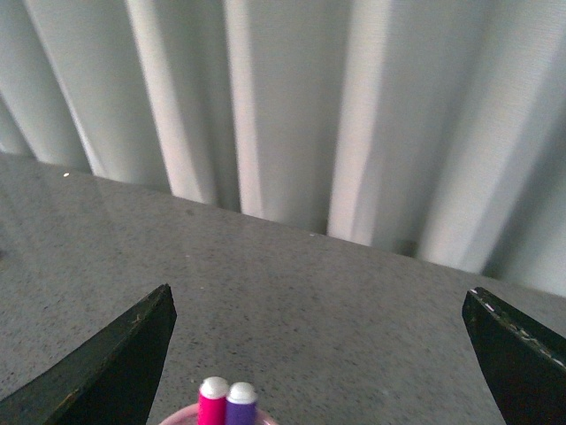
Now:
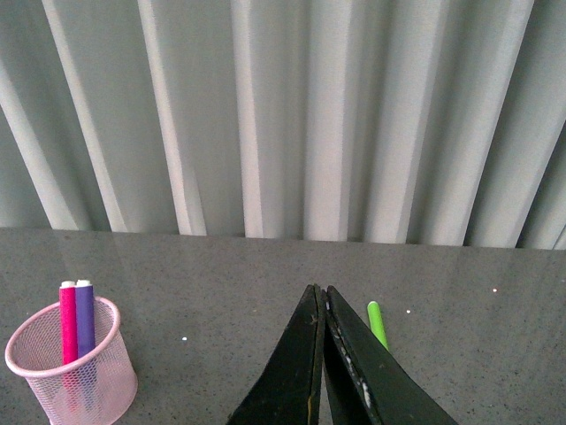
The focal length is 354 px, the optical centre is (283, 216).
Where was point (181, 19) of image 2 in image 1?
out of view
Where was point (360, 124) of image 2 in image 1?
out of view
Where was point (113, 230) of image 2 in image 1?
[245, 213]
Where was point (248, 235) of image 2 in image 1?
[431, 259]
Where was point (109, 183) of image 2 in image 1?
[255, 156]
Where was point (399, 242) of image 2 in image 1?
out of view
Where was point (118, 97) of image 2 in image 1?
[295, 29]
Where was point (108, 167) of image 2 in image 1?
[259, 134]
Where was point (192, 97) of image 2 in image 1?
[420, 39]
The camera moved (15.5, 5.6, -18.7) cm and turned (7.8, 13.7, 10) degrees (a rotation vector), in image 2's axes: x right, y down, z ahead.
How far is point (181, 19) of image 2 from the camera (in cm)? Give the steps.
In image 1: out of view, so can't triangulate
Depth ≈ 47.8 cm
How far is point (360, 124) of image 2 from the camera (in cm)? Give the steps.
In image 1: out of view, so can't triangulate
Depth ≈ 56.1 cm
